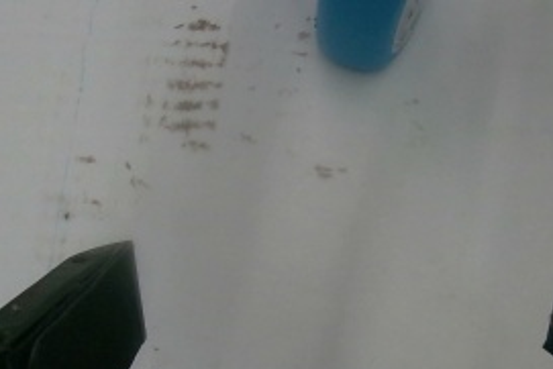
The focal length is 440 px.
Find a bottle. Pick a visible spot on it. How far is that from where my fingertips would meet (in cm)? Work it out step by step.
Where the fingertips would meet: pixel (338, 274), depth ≈ 11.4 cm
Bottle: pixel (364, 25), depth ≈ 19.4 cm
Forward = object depth - fingertip depth = 19.4 - 11.4 = 8.0 cm
Right of the fingertips ≈ 1.8 cm
Down from the fingertips ≈ -10.4 cm
Distance = sqrt(forward^2 + right^2 + down^2) = sqrt(8.0^2 + 1.8^2 + (-10.4)^2) = 13.2 cm
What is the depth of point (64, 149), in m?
0.24
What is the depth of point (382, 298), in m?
0.22
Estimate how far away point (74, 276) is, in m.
0.08
